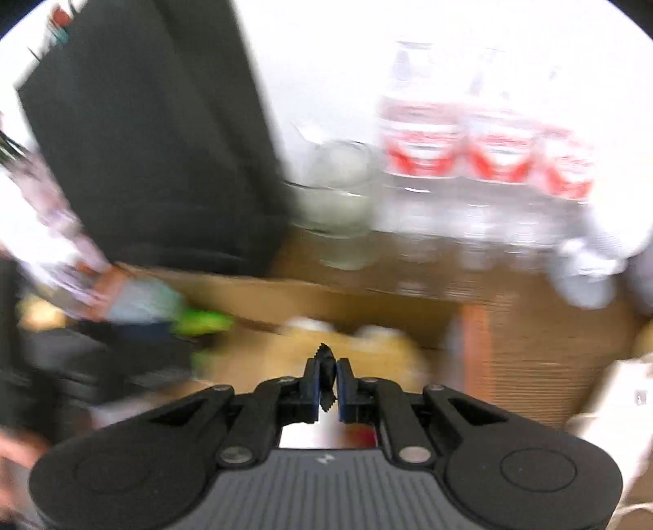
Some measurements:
From the viewpoint of this photo, pixel (472, 282) is 27 cm away.
The real-world distance between pixel (411, 88) and pixel (553, 380) is approximately 26 cm.
Comparing pixel (486, 68) and pixel (567, 282), the smaller distance from the camera belongs to pixel (486, 68).
